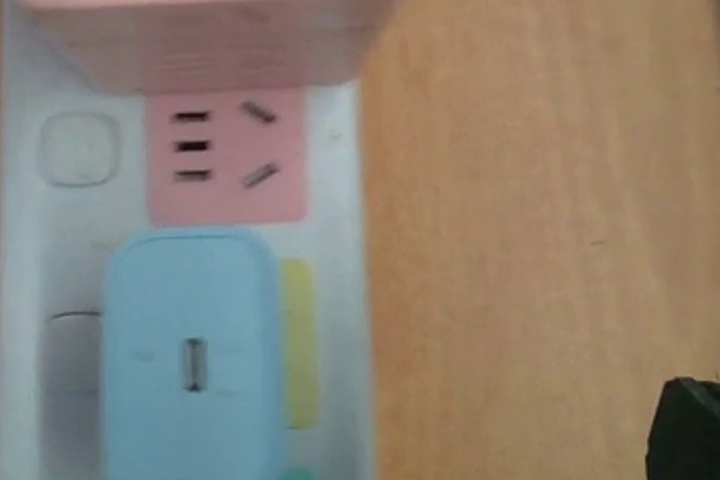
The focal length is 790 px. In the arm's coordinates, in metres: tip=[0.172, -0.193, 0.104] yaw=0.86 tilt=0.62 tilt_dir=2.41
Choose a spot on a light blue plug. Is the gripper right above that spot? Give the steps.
Light blue plug: pixel (193, 381)
Going straight down, the gripper lands at: (285, 392)
Error right in the picture ≈ -0.014 m
Error up in the picture ≈ 0.001 m
Picture right, in the arm's axes = (cos(yaw), sin(yaw)) = (cos(0.86), sin(0.86)) = (0.652, 0.758)
Picture up, in the arm's axes = (-sin(yaw), cos(yaw)) = (-0.758, 0.652)
Move = error right × picture right + error up × picture up = -0.014 × (0.652, 0.758) + 0.001 × (-0.758, 0.652) = (-0.010, -0.010) m
Goal = tip + move = (0.172, -0.193) + (-0.010, -0.010) = (0.162, -0.203) m
Distance to move = √((-0.010)² + (-0.010)²) = 0.014 m
Lined up (within 0.02 m)? 0.014 < 0.02, so yes
